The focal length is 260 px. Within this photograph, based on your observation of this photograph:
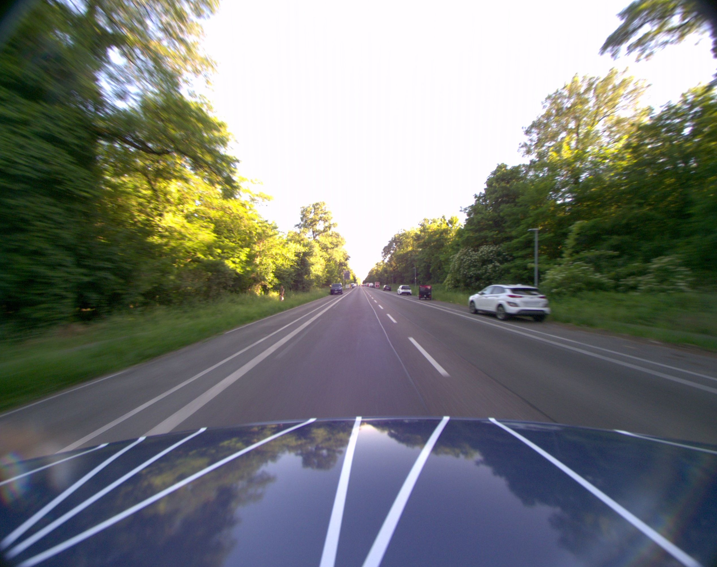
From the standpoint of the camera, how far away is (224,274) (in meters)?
18.4

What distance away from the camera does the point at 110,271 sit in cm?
1122

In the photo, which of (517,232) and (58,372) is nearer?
(58,372)

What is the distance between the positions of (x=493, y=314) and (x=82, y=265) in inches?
648

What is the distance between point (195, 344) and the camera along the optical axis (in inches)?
317

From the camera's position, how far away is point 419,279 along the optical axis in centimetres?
6804

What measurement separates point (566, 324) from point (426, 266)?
52303mm

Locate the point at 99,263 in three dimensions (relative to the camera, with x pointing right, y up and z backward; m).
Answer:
(-10.27, 0.78, -10.33)

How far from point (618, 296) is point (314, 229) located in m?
64.2

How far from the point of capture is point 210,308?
668 inches

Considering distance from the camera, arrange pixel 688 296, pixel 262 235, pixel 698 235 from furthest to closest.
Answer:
pixel 262 235 → pixel 698 235 → pixel 688 296

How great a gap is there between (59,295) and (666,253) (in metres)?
30.1

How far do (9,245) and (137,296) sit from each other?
4101mm

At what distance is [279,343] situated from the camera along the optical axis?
769 centimetres

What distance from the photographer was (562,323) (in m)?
10.7

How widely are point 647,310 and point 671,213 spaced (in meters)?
14.4

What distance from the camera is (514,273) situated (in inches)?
915

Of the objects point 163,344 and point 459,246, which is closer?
point 163,344

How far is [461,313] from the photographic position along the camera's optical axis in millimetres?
14709

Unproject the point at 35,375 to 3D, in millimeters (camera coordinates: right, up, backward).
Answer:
(-5641, -1614, -4524)

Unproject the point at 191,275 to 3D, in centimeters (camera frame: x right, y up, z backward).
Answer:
(-1075, 52, -1677)

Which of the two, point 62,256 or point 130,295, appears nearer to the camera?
point 62,256

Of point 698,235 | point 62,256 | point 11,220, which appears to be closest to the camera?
point 11,220
